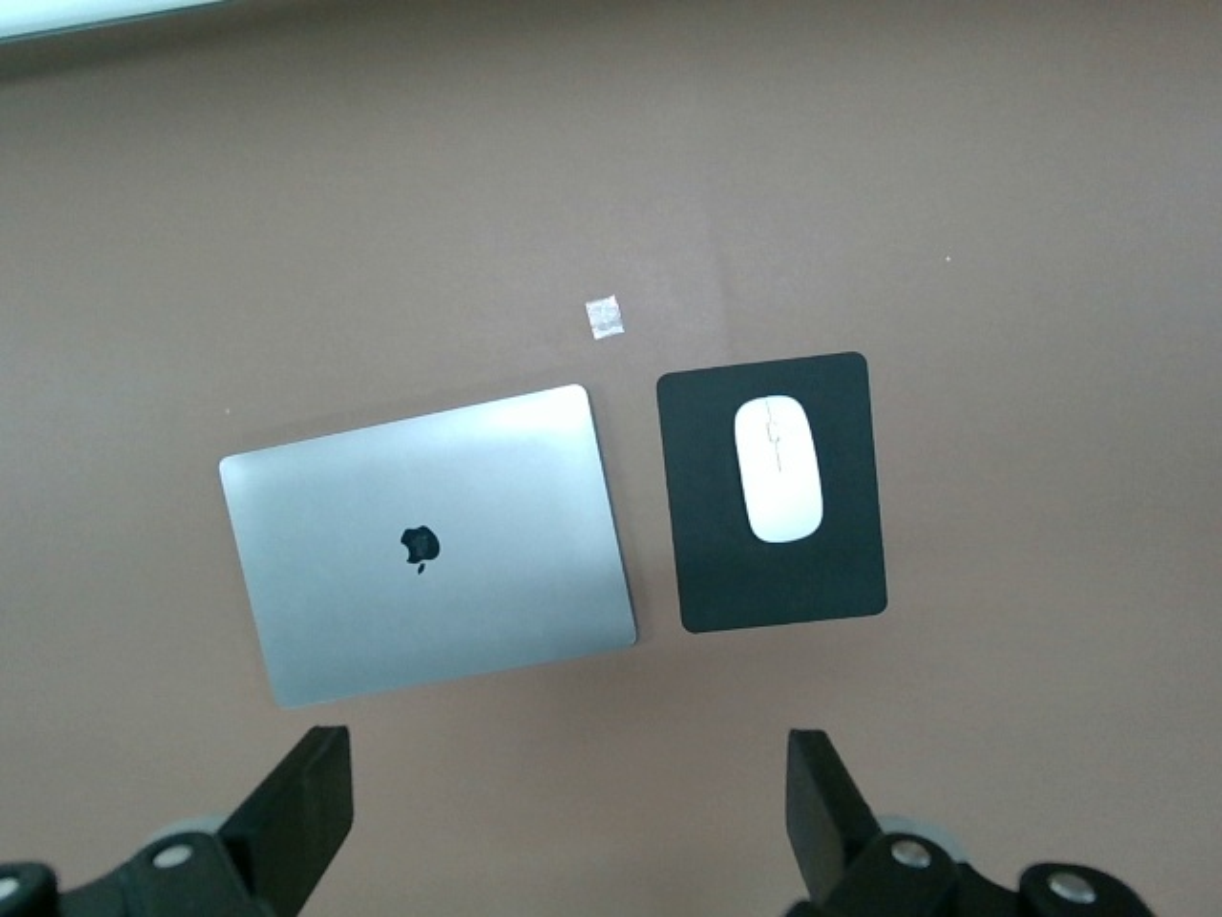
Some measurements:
30 cm of clearance, enough for the laptop?
[a] Yes
[b] No
a
What's the white mouse's width?
[a] 8.7 cm
[b] 5.9 cm
b
Can u tell how long the white mouse is
[a] 1.6 cm
[b] 6.0 cm
[c] 11.5 cm
[d] 3.1 cm
c
What is the longest dimension of the laptop?
[a] 70.1 cm
[b] 46.1 cm
[c] 30.3 cm
[d] 106.6 cm
c
Q: distance between the laptop @ (440, 545) and the small white scrap @ (604, 310)?
[a] 10.9 cm
[b] 22.5 cm
[c] 5.3 cm
[d] 46.5 cm
b
